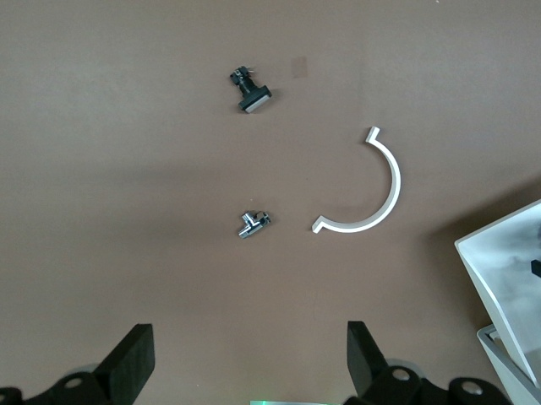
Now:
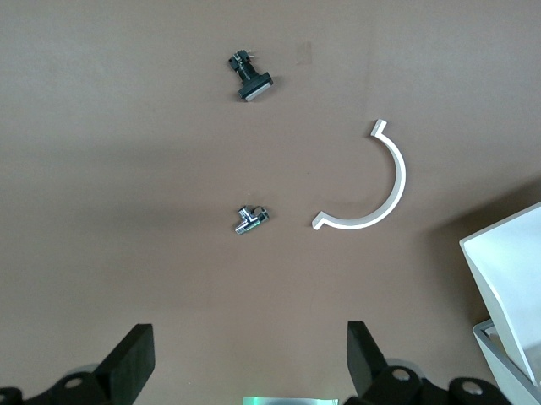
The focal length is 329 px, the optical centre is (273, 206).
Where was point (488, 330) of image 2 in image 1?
[492, 334]
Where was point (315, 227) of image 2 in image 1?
[315, 230]
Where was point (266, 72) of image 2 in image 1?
[264, 85]
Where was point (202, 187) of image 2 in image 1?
[207, 194]
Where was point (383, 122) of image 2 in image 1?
[376, 129]
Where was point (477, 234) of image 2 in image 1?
[471, 235]
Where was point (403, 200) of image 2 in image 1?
[399, 203]
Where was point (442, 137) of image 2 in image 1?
[435, 142]
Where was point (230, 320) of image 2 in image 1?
[236, 322]
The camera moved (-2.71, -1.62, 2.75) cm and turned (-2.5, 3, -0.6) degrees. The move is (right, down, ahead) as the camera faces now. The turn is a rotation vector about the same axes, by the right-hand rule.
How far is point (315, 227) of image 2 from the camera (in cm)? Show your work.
In image 1: (315, 230)
Lens distortion: small
Without the rotation = (315, 230) rotated by (2.5, -3, 0.6) degrees = (297, 216)
Parallax in x = 297 - 315 = -18 px
Pixels from centre = 297 - 273 = 24 px
Depth = (focal length × move right - pixels from centre × move ahead) / parallax = (329 × (-2.71) - 24 × 2.75) / (-18) = (-891.59 - 66) / (-18) = -957.59 / (-18) = 53.2 cm
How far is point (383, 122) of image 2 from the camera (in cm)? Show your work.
In image 1: (376, 129)
Lens distortion: small
Without the rotation = (376, 129) rotated by (2.5, -3, 0.6) degrees = (359, 116)
Parallax in x = 359 - 383 = -24 px
Pixels from centre = 359 - 273 = 86 px
Depth = (focal length × move right - pixels from centre × move ahead) / parallax = (329 × (-2.71) - 86 × 2.75) / (-24) = (-891.59 - 236.5) / (-24) = -1128.09 / (-24) = 47.0 cm
